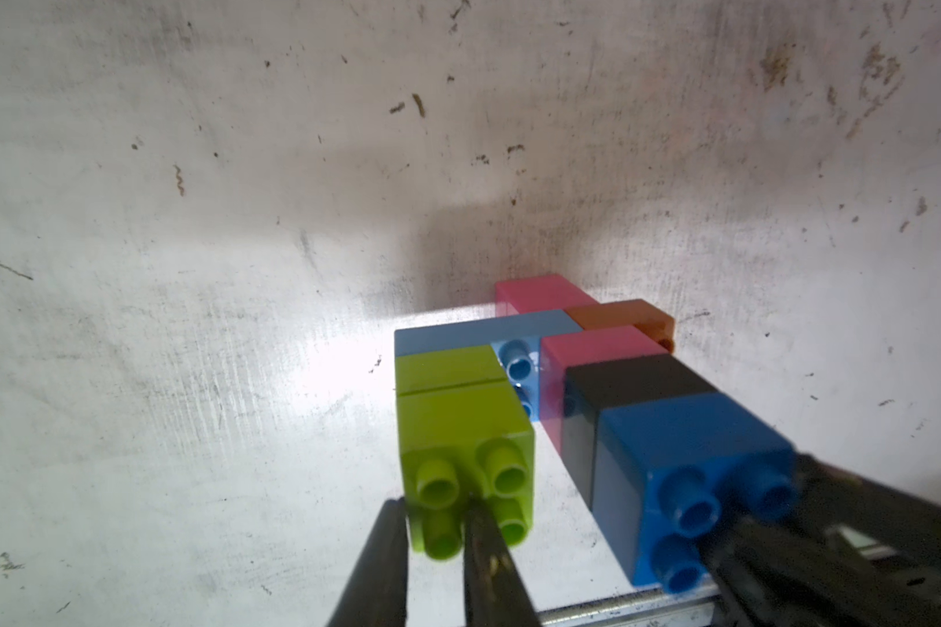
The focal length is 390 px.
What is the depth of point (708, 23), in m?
0.156
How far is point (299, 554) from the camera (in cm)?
21.6
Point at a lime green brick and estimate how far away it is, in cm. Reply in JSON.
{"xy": [465, 365], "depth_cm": 11.4}
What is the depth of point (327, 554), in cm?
21.9
